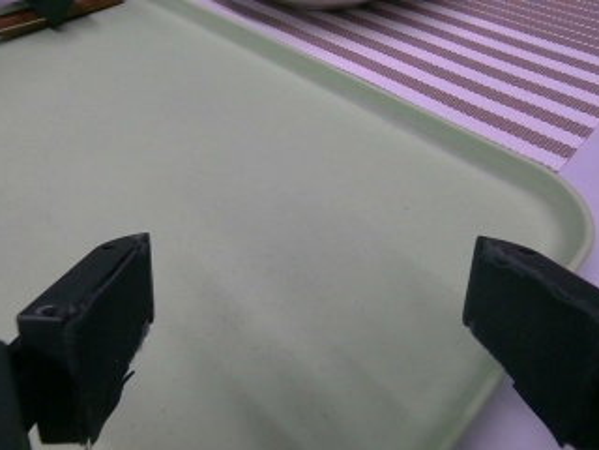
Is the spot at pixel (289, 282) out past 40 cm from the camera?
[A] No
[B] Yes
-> [A] No
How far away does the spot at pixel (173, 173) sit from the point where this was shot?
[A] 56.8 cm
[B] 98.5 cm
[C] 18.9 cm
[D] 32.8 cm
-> [C] 18.9 cm
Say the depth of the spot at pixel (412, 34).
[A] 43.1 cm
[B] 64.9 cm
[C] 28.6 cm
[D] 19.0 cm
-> [C] 28.6 cm
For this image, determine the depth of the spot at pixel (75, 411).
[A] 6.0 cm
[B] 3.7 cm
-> [A] 6.0 cm
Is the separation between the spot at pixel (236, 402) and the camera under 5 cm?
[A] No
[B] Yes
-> [A] No
